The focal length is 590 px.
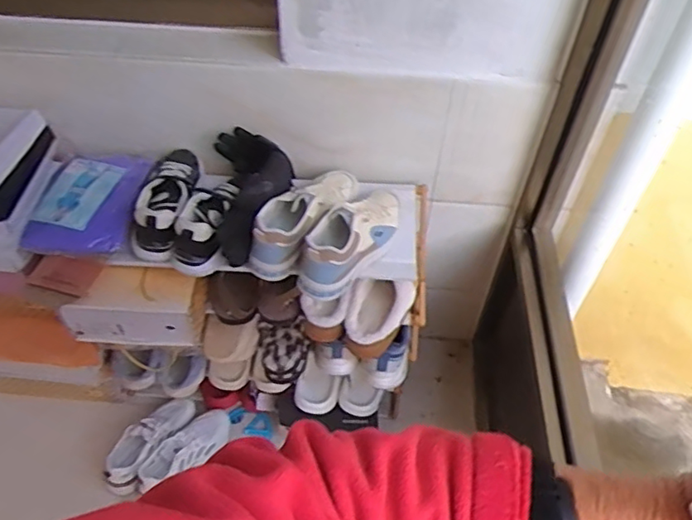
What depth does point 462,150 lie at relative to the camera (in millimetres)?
1165

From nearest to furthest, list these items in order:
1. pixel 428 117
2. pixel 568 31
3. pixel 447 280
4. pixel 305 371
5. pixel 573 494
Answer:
pixel 573 494
pixel 568 31
pixel 428 117
pixel 305 371
pixel 447 280

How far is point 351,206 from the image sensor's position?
1.046m

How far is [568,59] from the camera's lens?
101.0cm

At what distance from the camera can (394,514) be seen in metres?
0.316

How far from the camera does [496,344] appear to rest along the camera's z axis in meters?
1.536

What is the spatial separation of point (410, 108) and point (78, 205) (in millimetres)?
626

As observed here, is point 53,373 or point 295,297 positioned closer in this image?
point 295,297

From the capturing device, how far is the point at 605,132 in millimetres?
1099

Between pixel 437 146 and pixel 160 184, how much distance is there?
53.2 cm

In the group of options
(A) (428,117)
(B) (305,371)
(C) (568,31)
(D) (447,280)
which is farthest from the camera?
(D) (447,280)

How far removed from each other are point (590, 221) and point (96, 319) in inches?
37.86

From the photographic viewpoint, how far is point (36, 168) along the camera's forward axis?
106.8 centimetres

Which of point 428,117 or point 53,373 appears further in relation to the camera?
point 53,373

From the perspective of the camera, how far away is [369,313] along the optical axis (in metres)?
1.127

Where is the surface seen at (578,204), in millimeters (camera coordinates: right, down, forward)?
(491, -118, 1250)

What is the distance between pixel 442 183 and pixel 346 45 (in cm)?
35.8

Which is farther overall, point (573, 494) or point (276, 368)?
point (276, 368)

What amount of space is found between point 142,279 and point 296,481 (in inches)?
32.90

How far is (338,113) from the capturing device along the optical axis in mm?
1140

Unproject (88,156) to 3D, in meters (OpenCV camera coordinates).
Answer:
(-0.479, -0.192, 1.100)

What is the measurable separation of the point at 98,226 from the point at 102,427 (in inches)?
26.15

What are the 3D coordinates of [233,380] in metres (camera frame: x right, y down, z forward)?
(-0.257, 0.274, 1.342)
